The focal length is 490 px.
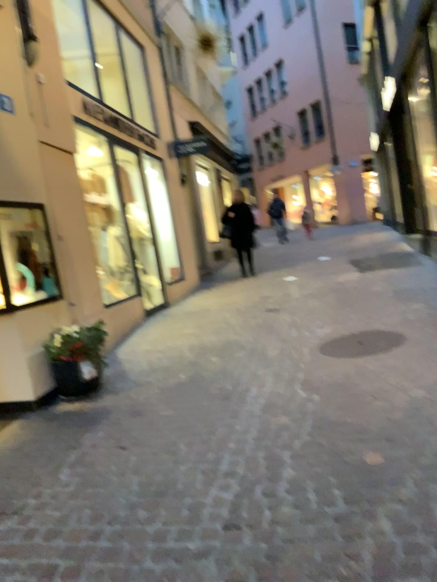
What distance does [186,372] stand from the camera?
4277mm

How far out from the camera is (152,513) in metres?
2.29

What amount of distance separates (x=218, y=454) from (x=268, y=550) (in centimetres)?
86

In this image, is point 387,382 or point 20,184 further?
point 20,184

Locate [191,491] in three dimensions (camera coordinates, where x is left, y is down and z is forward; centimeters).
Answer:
(13, 102, 242)

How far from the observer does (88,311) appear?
4895 millimetres

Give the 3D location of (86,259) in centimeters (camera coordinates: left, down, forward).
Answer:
(134, -26, 499)

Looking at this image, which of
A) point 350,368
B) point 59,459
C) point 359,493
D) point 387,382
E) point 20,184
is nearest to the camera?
point 359,493

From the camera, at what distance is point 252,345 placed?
15.7 feet

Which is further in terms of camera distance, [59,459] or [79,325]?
[79,325]

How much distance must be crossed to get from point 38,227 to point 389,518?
12.2 feet

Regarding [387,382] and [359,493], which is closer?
[359,493]

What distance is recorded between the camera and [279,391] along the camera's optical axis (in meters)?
3.50

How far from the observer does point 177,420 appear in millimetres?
3293

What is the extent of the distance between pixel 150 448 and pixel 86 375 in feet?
4.25

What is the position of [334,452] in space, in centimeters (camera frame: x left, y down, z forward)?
(-60, 86, 250)

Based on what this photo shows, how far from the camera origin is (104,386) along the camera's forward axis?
4.20 m

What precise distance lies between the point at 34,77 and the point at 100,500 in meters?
3.76

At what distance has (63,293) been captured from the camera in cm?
463

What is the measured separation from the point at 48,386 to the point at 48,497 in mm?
1600

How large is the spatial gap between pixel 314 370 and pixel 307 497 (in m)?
1.66

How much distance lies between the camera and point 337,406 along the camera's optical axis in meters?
3.03

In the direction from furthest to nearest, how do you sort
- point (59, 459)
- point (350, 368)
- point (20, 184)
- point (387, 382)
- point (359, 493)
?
point (20, 184), point (350, 368), point (387, 382), point (59, 459), point (359, 493)
